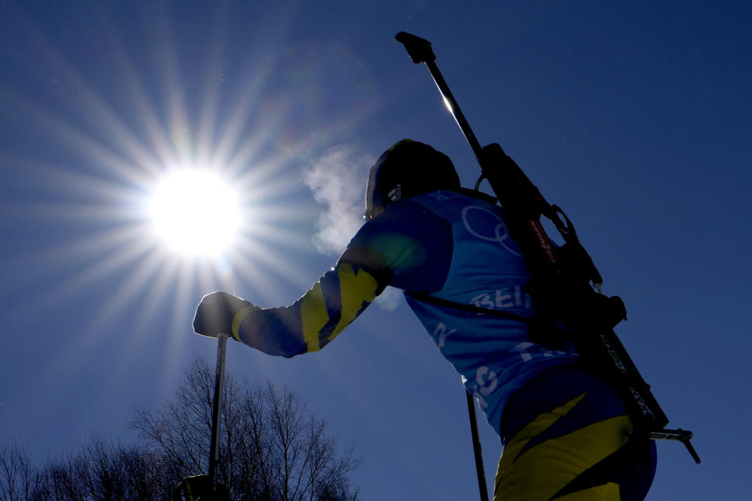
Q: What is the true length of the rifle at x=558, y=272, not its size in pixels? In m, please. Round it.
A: Around 0.90 metres long.
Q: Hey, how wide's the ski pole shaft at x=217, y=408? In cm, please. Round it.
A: I'd say 2 centimetres.
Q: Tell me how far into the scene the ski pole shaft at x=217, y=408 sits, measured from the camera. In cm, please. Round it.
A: Estimated at 150 centimetres.
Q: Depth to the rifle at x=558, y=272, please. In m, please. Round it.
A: Somewhere near 1.16 metres.
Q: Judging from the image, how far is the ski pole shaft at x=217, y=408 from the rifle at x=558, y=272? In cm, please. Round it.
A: Somewhere around 81 centimetres.
